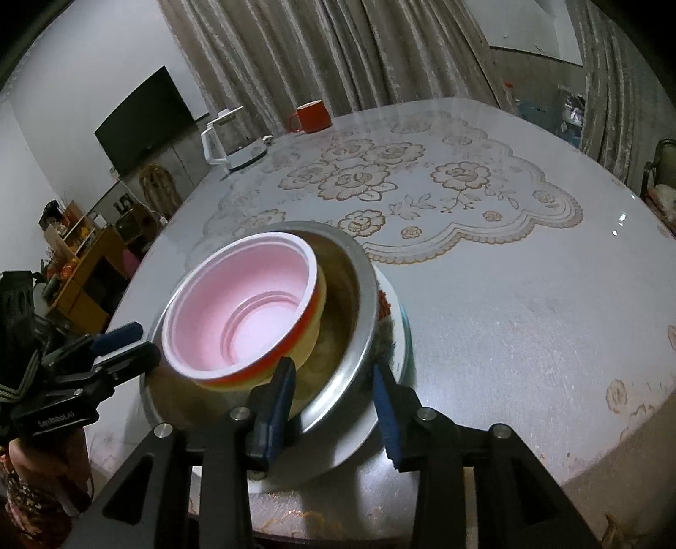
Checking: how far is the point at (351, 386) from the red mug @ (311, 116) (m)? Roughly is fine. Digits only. 0.74
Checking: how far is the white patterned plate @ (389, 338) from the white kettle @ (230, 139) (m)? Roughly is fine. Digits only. 0.70
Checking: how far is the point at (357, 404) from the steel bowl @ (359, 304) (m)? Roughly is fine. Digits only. 0.05
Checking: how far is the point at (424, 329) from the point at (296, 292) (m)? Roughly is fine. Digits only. 0.10
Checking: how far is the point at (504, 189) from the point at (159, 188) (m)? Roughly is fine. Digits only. 2.49
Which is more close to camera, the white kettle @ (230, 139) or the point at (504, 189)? point at (504, 189)
